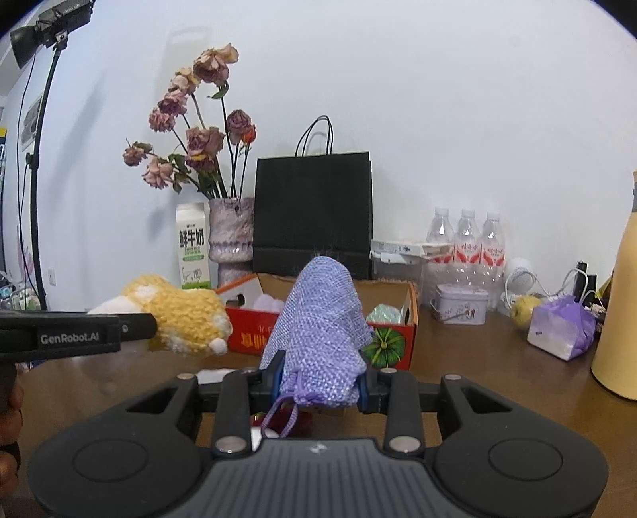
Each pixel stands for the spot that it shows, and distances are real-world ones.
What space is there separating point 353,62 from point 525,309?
684 mm

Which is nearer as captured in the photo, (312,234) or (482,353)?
(482,353)

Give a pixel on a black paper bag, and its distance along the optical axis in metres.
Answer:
(313, 215), 0.592 metres

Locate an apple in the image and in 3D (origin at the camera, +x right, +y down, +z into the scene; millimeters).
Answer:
(526, 311), at (385, 44, 453)

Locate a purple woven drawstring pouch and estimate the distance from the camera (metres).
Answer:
(323, 327), 0.121 metres

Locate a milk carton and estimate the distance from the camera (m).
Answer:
[194, 251], 0.636 m

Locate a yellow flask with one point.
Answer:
(621,311)

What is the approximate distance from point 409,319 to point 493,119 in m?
0.54

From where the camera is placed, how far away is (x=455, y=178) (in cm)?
59.7

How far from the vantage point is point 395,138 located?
61.0 cm

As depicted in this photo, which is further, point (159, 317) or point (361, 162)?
point (361, 162)

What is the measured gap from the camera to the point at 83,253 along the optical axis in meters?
0.98

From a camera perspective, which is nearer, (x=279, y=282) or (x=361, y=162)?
(x=361, y=162)

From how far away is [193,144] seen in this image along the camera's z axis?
51.0 cm

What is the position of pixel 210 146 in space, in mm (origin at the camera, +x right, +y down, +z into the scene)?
(-222, -286, 523)

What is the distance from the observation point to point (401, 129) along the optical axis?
601mm

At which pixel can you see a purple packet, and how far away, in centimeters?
(561, 327), 35.9 centimeters

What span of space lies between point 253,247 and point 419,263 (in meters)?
0.35

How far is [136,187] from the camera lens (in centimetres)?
82.5

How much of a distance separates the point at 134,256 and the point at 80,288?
487 mm

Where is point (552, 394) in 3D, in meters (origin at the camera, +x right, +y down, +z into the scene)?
(0.300, 0.138, 0.274)

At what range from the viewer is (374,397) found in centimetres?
9.1

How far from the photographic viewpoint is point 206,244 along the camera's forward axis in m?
0.65
